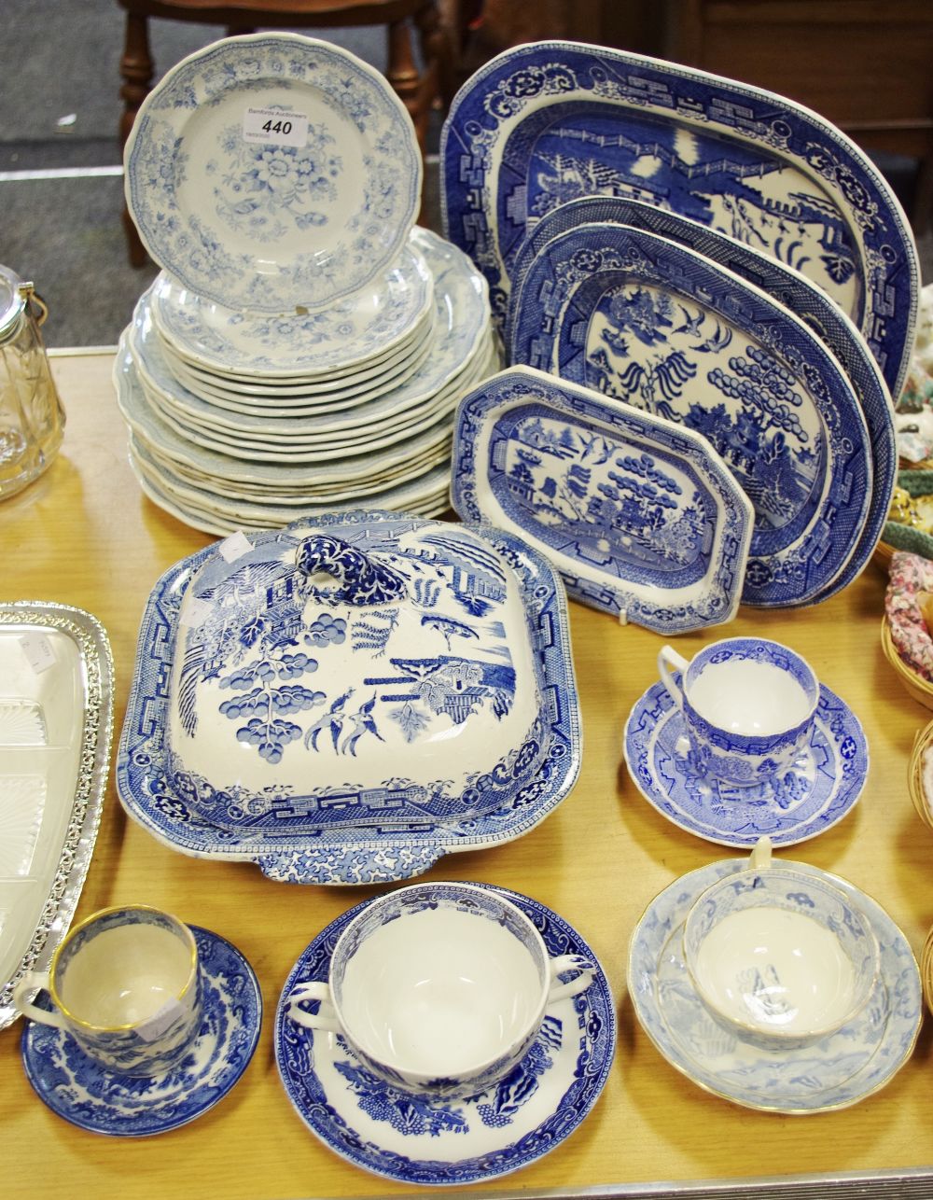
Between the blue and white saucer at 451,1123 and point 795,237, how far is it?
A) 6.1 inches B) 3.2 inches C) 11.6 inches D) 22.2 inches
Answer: D
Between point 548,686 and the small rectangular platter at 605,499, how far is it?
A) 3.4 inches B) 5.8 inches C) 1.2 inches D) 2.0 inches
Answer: B
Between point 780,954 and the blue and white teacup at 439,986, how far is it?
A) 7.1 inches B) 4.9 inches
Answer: A
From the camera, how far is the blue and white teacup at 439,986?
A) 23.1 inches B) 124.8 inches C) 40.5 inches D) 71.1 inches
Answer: C
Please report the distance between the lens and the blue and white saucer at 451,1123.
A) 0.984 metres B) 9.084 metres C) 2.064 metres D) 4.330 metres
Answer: A
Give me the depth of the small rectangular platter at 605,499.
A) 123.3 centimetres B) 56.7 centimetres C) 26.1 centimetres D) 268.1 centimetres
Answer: A
